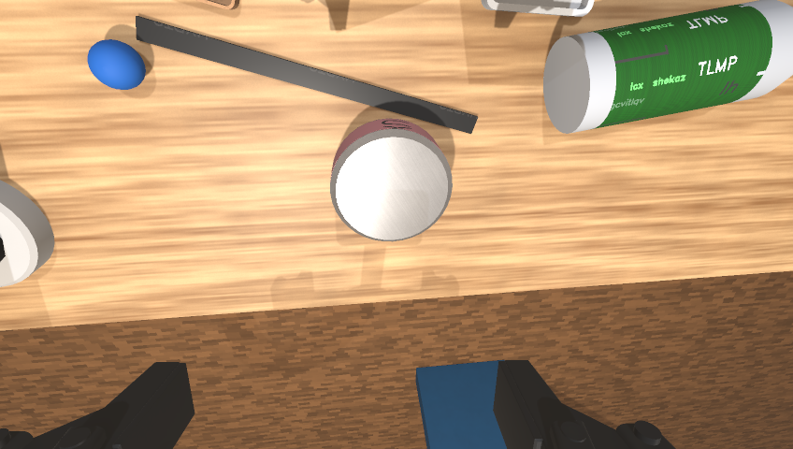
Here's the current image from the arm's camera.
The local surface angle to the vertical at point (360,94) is 90°.
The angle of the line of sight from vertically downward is 31°.
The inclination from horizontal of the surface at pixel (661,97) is 19°.
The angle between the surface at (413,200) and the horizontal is 0°.
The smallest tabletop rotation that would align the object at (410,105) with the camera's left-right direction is 17°.
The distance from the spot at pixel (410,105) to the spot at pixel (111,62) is 0.174 m.
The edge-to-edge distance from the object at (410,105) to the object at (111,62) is 0.005 m.
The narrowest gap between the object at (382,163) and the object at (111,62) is 0.122 m.
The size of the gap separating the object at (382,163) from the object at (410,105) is 0.003 m.
